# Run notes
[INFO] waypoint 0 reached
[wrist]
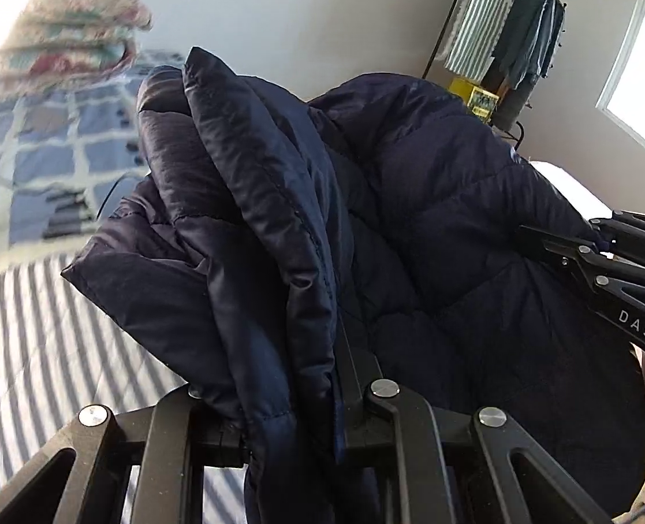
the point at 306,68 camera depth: 115.2cm
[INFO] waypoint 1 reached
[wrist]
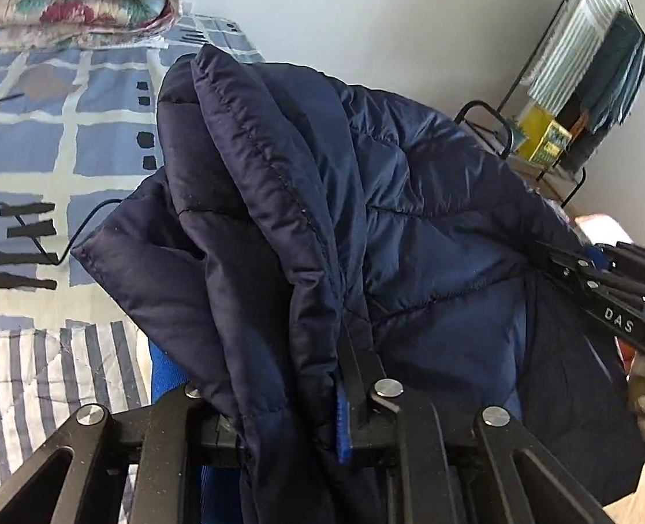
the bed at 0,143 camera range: 31.7cm
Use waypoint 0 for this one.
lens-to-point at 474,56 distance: 121.4cm
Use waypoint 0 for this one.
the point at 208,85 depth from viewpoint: 9.1cm
